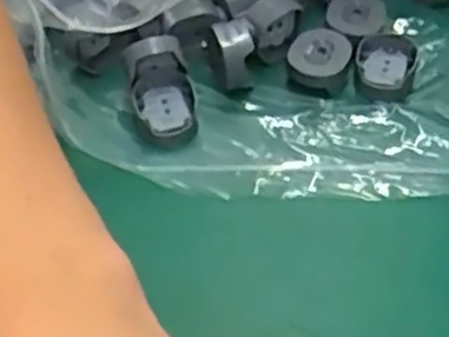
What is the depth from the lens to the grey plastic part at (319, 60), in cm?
34.2
